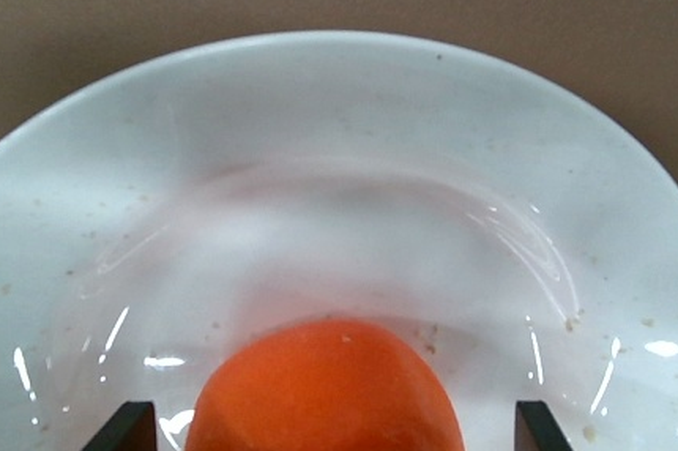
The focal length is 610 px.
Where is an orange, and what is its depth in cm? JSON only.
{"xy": [325, 437], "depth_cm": 13.7}
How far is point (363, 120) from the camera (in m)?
0.145
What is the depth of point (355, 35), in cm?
12.4
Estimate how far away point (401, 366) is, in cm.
15.5
